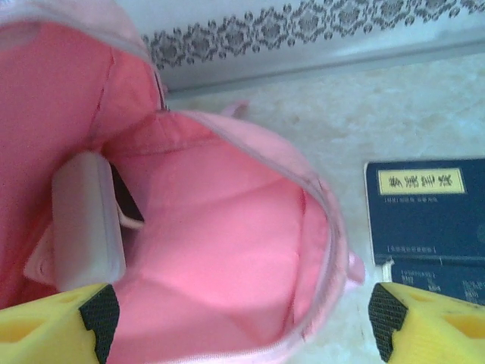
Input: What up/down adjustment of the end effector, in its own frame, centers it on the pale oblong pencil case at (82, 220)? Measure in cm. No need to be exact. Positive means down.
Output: 9
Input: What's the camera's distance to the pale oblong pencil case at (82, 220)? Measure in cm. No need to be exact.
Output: 29
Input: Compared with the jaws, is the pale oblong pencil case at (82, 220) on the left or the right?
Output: left
